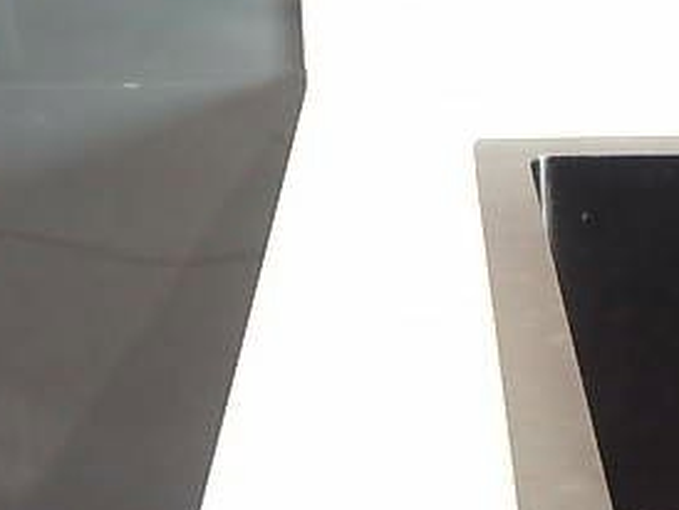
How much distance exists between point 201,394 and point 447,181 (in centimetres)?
31.5

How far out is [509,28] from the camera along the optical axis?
605mm

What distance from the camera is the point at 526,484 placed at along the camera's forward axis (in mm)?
298

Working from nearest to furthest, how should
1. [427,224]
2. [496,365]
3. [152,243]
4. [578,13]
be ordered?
1. [496,365]
2. [427,224]
3. [578,13]
4. [152,243]

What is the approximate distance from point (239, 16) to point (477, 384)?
1.132 ft

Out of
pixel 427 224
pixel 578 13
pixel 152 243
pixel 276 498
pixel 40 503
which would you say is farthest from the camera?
pixel 40 503

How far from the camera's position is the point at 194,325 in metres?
0.718

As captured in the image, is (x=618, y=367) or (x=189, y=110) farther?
(x=189, y=110)

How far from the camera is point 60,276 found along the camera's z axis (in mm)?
707

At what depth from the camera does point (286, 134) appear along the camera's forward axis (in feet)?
2.151

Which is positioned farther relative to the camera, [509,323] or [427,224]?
[427,224]

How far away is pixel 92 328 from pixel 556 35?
1.115 feet

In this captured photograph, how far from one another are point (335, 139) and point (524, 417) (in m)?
0.238

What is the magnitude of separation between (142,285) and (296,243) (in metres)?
0.292

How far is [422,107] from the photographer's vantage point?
1.878 feet

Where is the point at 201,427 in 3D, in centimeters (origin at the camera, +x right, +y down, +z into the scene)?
(-8.9, 11.2, 75.4)

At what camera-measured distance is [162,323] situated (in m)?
0.718

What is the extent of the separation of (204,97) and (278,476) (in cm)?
37.7

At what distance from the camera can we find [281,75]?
0.639 meters

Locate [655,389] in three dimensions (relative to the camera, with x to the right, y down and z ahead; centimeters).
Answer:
(15.3, 6.5, 54.1)

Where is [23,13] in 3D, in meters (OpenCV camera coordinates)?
(-0.175, -0.134, 0.631)

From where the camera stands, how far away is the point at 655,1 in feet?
1.946

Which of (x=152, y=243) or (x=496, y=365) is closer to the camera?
(x=496, y=365)
